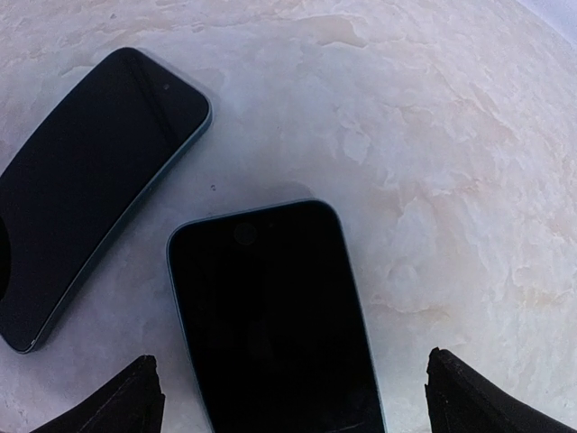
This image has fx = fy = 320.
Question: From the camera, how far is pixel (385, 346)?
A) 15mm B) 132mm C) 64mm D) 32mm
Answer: B)

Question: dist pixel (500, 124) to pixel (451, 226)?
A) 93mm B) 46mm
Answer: A)

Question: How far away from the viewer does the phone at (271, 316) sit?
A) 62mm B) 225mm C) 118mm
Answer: C)

